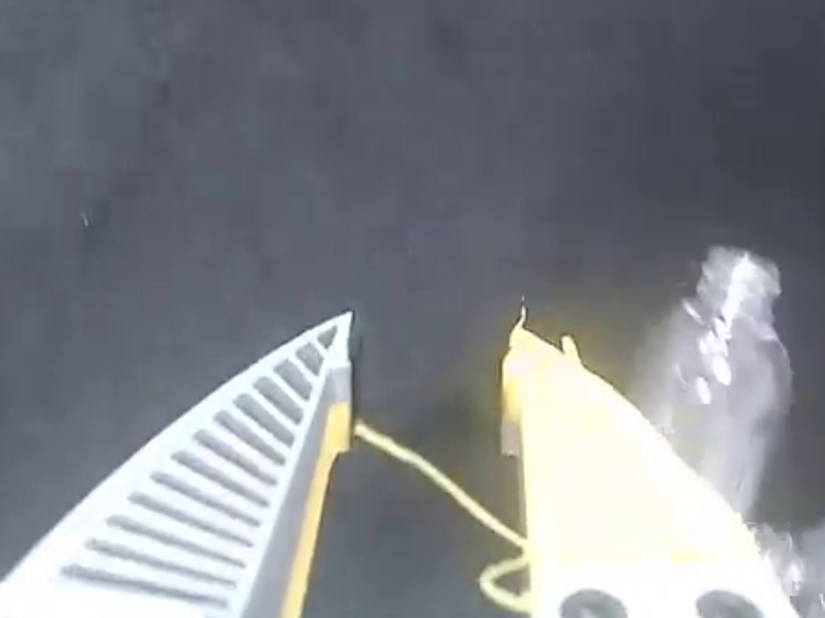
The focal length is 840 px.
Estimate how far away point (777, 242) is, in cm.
23.9
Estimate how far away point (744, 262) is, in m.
0.241
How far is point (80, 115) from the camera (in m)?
0.229
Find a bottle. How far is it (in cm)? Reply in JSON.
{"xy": [713, 379], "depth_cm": 24.6}
